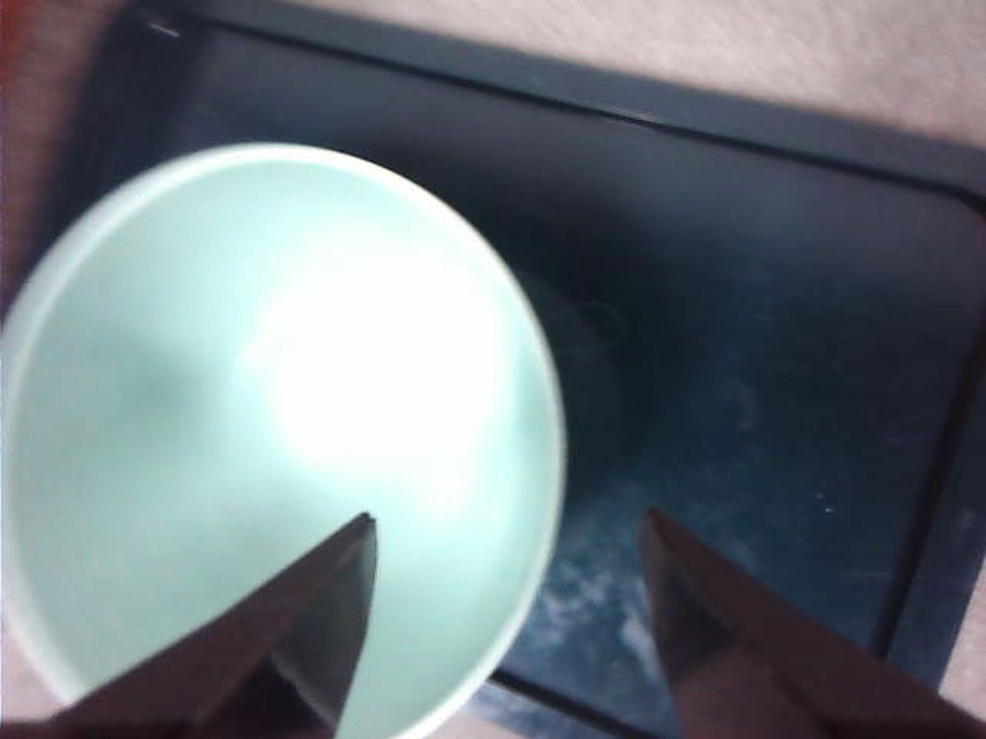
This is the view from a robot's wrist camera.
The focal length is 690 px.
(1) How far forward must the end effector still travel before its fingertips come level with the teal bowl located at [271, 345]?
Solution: 68 mm
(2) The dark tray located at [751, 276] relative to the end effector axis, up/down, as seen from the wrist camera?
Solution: 33 mm up
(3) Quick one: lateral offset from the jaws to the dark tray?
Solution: 57 mm to the right
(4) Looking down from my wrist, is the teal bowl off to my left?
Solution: yes
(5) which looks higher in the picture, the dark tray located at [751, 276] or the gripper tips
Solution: the dark tray located at [751, 276]
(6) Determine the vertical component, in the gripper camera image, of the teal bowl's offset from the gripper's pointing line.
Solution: 12 mm up
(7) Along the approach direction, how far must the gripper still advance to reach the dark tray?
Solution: 57 mm
